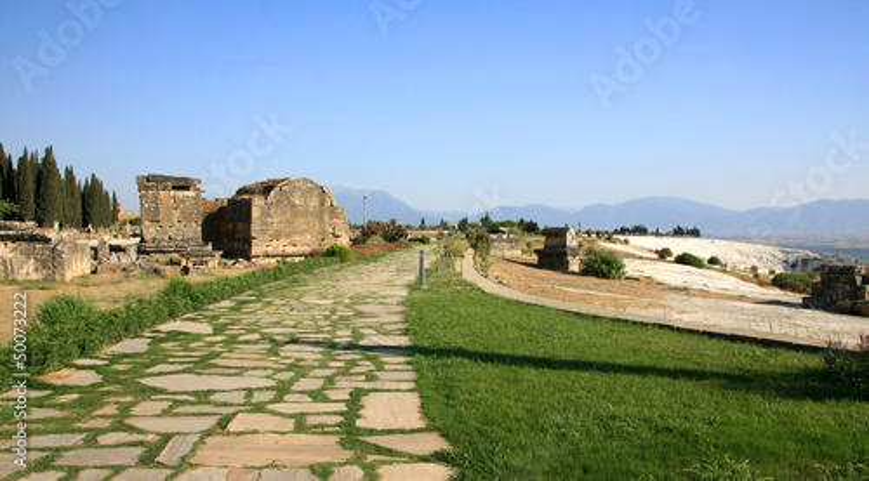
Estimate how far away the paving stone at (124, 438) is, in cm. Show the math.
Edge pixels: (96, 441), (159, 436)
True span ≈ 39.7 cm
Span in the image = √((159 - 96)² + (441 - 436)²) = 63 px
Focal length ≈ 480 px
Distance from the camera = focal length · true span / span in the image = 480 · 39.7 / 63 = 302.5 cm
